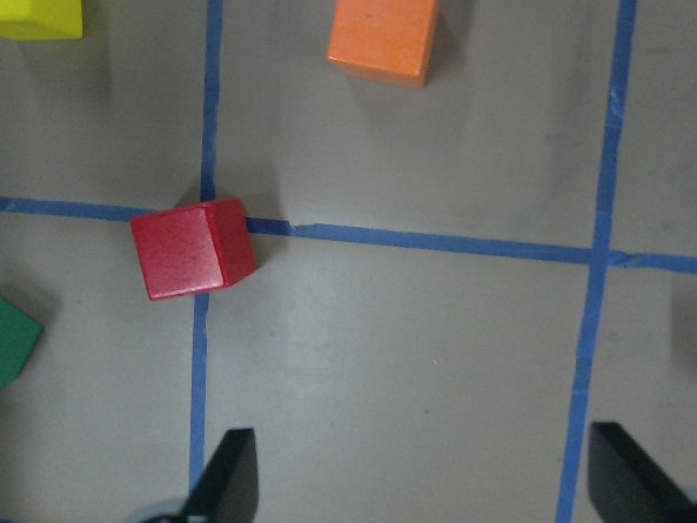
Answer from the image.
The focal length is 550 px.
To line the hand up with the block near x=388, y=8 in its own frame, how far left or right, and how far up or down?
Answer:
7 mm left, 161 mm up.
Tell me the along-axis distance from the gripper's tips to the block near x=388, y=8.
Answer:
134 mm.
